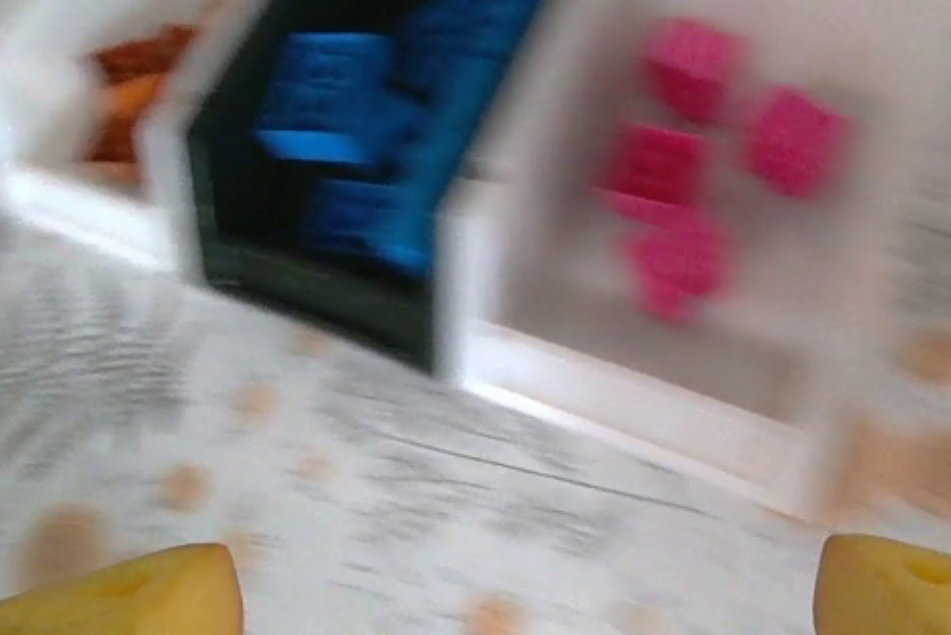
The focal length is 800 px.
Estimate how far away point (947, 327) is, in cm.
27.0
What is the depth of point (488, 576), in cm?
27.3
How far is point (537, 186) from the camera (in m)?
0.264
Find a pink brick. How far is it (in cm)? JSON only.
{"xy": [794, 139], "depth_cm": 27.4}
